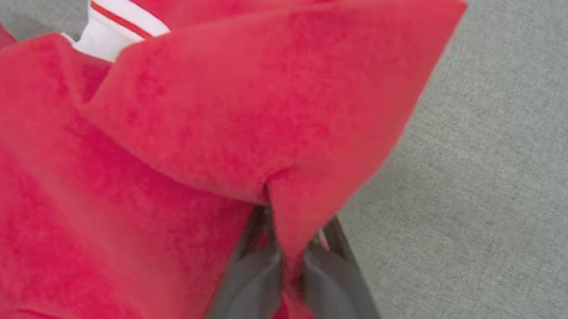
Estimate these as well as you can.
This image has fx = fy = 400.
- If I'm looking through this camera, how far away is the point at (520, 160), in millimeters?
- Around 228 millimeters.
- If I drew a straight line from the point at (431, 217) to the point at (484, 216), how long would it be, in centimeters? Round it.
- Around 3 centimeters.
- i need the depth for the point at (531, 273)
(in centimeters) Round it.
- Around 22 centimeters.
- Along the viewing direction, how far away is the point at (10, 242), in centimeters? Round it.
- Around 18 centimeters.
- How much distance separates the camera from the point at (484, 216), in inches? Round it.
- Around 9 inches.
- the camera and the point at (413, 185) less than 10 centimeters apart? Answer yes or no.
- No.
